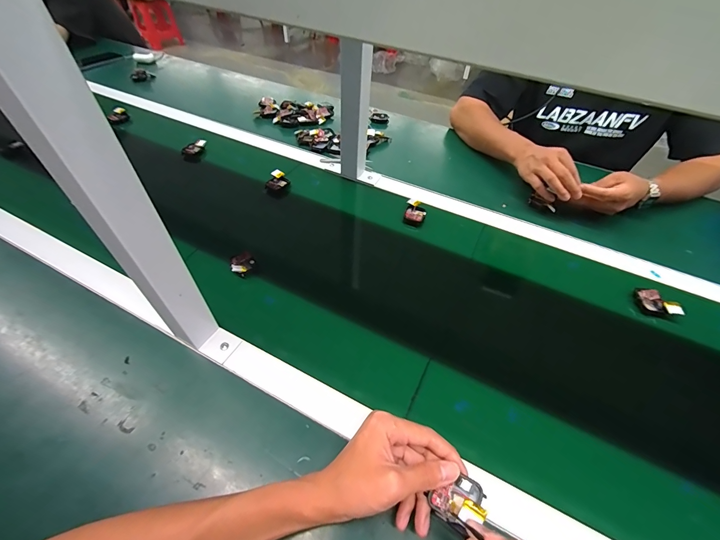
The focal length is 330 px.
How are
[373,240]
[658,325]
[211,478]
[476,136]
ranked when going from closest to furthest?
[211,478] < [658,325] < [476,136] < [373,240]

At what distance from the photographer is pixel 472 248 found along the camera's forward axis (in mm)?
580

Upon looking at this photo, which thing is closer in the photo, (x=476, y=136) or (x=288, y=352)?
(x=288, y=352)

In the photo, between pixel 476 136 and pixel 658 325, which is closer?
pixel 658 325

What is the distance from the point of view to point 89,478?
0.329 meters

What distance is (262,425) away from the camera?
14.51 inches

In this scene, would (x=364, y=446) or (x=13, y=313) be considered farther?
(x=13, y=313)

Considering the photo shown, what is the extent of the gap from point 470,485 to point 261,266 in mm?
554

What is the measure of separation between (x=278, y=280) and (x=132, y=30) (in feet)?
3.881

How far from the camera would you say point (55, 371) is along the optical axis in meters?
0.397

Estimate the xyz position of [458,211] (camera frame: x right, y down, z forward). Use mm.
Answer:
(187, -111, 623)

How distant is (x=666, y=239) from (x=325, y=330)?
64.7 cm

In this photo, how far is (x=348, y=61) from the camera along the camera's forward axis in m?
0.521

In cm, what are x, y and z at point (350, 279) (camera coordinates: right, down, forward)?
(-2.8, 2.8, 92.2)

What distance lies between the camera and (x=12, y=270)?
49.1 cm

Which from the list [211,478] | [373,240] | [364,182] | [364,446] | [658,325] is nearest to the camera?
[364,446]

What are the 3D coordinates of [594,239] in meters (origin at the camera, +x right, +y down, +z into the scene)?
(0.437, -0.057, 0.611)

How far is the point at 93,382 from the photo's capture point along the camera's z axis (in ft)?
1.271

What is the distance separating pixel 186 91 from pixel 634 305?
125.7cm

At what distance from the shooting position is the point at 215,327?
432 mm

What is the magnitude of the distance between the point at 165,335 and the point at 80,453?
0.142m

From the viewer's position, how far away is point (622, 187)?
1.875 feet

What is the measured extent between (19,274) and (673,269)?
1044 millimetres
